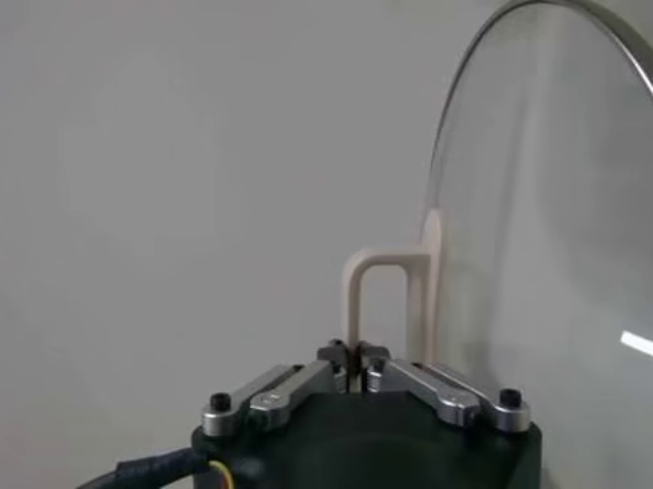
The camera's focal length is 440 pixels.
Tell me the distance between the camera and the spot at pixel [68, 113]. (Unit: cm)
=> The distance from the camera to the spot at pixel [68, 113] is 54.1 centimetres.
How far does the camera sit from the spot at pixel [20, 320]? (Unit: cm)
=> The photo places the spot at pixel [20, 320] at a depth of 54.9 centimetres.
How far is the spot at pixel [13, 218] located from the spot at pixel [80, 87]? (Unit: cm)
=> Measured in 3D, the distance from the spot at pixel [13, 218] to the spot at pixel [80, 87] is 18.4 centimetres.
